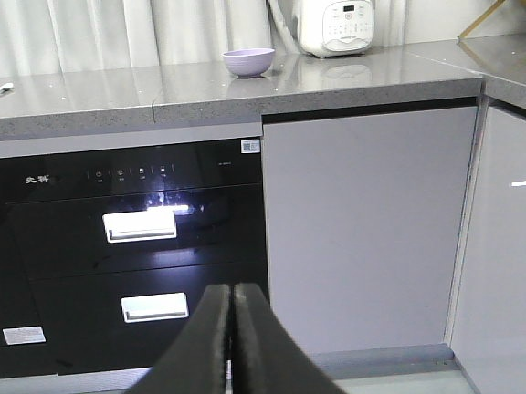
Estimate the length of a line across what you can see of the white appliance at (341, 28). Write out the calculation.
True size ≈ 21.7 cm
Edge pixels: (298, 28), (373, 28)
Size in pixels = 373 - 298 = 75 px
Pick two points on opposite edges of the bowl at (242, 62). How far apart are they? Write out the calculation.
True size ≈ 11.9 cm
Edge pixels: (225, 62), (271, 62)
Size in pixels = 271 - 225 = 46 px
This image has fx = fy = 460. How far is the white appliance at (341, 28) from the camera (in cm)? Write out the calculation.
Distance = focal length * true size / size in pixels = 460 * 21.7 / 75 = 133.1 cm
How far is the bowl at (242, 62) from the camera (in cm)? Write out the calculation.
Distance = focal length * true size / size in pixels = 460 * 11.9 / 46 = 119.0 cm
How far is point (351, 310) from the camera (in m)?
1.221
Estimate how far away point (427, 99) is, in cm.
97.4
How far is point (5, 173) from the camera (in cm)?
101.2
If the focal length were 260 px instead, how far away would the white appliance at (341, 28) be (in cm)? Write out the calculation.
Distance = focal length * true size / size in pixels = 260 * 21.7 / 75 = 75.2 cm
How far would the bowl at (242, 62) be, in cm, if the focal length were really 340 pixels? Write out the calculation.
Distance = focal length * true size / size in pixels = 340 * 11.9 / 46 = 88.0 cm
